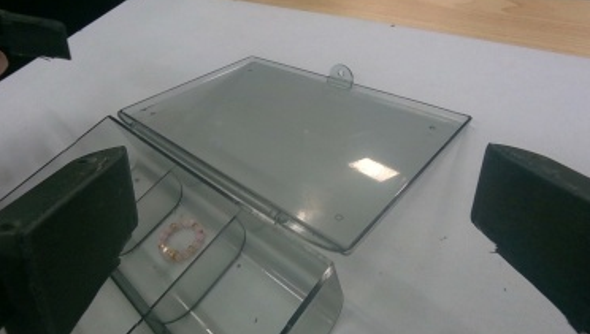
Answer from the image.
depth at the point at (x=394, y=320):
14.8 cm.
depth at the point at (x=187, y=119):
26.8 cm.
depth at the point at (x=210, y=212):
20.3 cm.
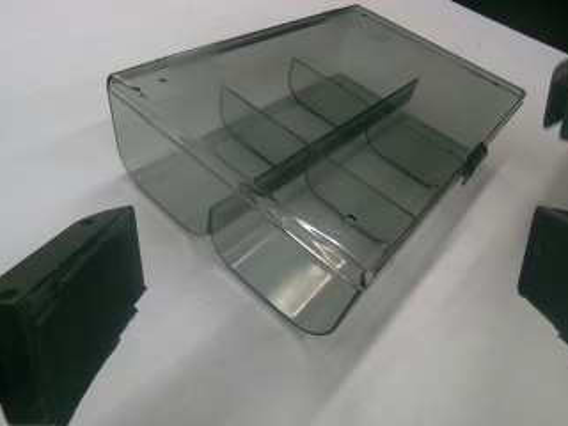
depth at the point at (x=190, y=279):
15.2 cm.
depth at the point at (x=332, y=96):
26.1 cm.
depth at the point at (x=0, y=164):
17.2 cm.
